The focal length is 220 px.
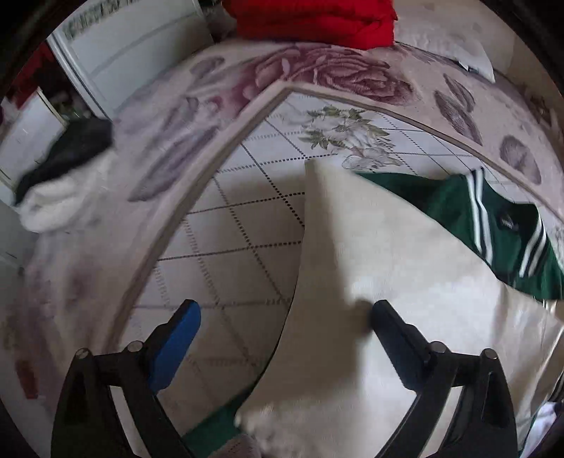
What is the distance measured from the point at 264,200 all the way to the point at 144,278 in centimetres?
17.8

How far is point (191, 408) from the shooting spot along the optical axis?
15.5 cm

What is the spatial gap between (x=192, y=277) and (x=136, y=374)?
176 mm

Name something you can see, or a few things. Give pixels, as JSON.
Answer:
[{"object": "folded red garment", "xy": [313, 17]}, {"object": "cream sleeve", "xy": [370, 267]}]

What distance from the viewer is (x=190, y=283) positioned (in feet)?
0.699

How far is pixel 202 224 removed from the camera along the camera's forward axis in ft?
0.790

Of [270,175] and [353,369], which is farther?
[270,175]

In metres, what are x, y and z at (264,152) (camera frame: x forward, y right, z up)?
(0.277, -0.027, 0.119)

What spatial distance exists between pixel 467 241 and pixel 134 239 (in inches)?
16.80

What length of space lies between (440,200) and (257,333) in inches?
9.44

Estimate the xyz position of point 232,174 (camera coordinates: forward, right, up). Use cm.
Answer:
(26.7, -6.9, 8.4)

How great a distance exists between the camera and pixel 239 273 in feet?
0.694

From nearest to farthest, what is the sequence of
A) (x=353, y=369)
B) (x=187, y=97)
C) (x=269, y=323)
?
1. (x=353, y=369)
2. (x=269, y=323)
3. (x=187, y=97)

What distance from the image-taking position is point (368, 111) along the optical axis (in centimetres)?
30.0

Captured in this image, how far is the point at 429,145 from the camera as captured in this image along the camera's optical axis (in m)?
0.259

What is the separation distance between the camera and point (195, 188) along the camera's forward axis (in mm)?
266

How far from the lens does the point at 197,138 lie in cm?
31.6

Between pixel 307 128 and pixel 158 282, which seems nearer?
pixel 158 282
